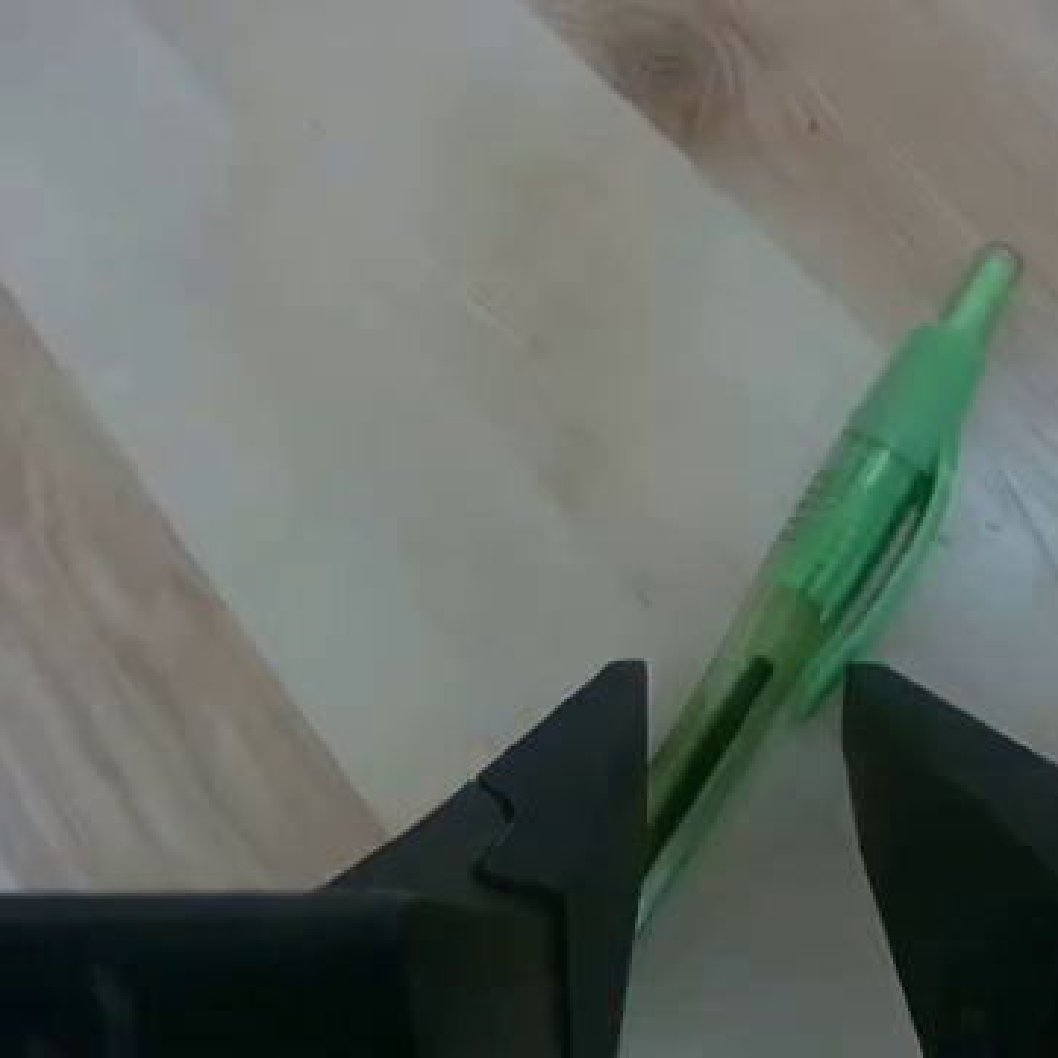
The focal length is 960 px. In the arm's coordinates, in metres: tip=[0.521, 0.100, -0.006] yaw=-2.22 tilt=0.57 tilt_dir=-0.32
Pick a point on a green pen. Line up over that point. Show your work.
Green pen: at (827, 592)
Where the gripper would land: (751, 697)
Gap right in the picture ≈ 0.009 m
Gap up in the picture ≈ 0.012 m
Picture right, in the arm's axes = (cos(yaw), sin(yaw)) = (cos(-2.22), sin(-2.22)) = (-0.605, -0.797)
Picture up, in the arm's axes = (-sin(yaw), cos(yaw)) = (0.797, -0.605)
Move = gap right * picture right + gap up * picture up = 0.009 * (-0.605, -0.797) + 0.012 * (0.797, -0.605) = (0.004, -0.014) m
Goal = tip + move = (0.521, 0.100) + (0.004, -0.014) = (0.525, 0.086) m
Length of the move = sqrt(0.004^2 + (-0.014)^2) = 0.015 m
Lined up to begin with (within 0.02 m)? 0.015 < 0.02, so yes
